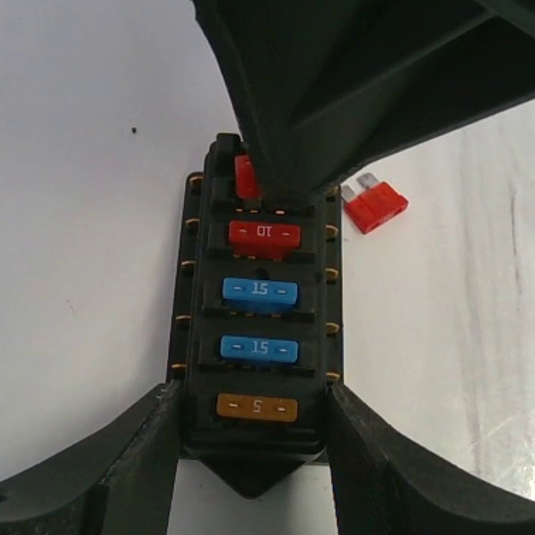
Q: Along the viewing direction, how far away is the red fuse at (255, 238)?
A: The camera is 6 inches from the red fuse at (255, 238).
